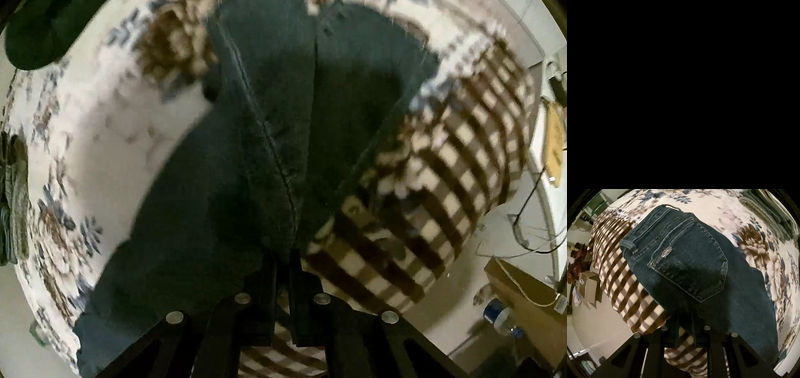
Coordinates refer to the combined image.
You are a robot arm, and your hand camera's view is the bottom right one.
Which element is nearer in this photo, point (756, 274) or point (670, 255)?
point (670, 255)

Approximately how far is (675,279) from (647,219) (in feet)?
0.447

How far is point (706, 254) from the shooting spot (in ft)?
0.428

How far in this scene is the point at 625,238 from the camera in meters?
0.121

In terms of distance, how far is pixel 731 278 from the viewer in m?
0.141

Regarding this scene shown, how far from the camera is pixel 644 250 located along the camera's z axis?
4.99 inches

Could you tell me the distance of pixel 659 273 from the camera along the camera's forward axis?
12.8 cm

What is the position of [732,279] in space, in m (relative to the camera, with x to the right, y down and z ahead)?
(0.086, -0.014, 0.141)

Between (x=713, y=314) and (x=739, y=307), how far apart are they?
0.182ft

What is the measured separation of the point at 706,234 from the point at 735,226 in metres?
0.137

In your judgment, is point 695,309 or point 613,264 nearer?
point 695,309

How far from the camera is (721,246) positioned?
0.136m

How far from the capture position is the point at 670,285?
130mm

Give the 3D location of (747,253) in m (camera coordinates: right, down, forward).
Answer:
(0.158, -0.083, 0.167)

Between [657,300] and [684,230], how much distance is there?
12.1cm

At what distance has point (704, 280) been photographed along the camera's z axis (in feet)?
0.437
